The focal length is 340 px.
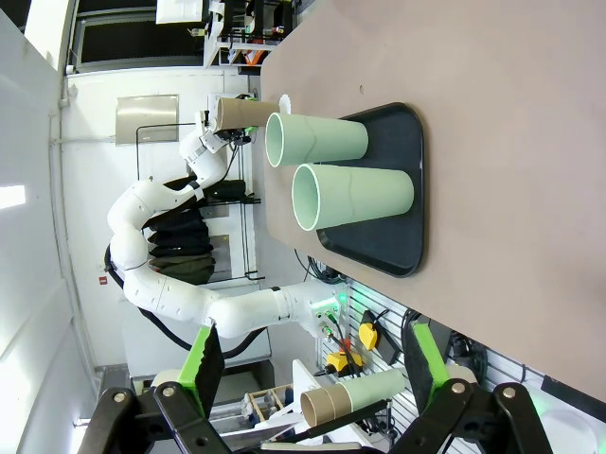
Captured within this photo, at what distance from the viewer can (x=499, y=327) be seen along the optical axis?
1.161 feet

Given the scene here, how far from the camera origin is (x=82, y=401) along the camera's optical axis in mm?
3321

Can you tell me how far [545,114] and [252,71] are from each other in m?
4.300

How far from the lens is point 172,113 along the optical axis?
3.764m

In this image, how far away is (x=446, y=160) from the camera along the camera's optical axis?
41.1 cm

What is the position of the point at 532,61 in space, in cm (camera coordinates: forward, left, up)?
(26.5, -23.4, 17.9)

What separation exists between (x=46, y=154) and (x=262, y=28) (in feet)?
9.196

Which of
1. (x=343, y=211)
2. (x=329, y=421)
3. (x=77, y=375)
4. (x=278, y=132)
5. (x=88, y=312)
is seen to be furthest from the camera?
(x=88, y=312)

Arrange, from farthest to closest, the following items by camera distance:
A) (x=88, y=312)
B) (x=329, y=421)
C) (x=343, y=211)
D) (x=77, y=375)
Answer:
1. (x=88, y=312)
2. (x=77, y=375)
3. (x=329, y=421)
4. (x=343, y=211)

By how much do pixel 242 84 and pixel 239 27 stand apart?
4.191ft

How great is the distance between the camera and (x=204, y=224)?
377.8 centimetres

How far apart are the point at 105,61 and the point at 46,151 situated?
1.370 m

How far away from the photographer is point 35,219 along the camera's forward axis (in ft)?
9.329

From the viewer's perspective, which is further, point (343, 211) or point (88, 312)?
point (88, 312)

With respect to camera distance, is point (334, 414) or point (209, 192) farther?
point (209, 192)

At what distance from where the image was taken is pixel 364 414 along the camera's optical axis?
2.212 feet

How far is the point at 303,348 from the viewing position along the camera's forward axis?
3.380 meters

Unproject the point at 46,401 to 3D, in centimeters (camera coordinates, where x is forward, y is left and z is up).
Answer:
(240.9, 254.9, -163.6)

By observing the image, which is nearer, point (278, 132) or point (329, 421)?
point (278, 132)

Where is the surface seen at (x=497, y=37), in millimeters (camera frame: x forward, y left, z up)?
(296, -215, 222)

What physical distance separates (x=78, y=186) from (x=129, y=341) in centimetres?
204.9

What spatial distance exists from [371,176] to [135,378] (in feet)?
15.118

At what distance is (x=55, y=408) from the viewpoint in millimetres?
2552
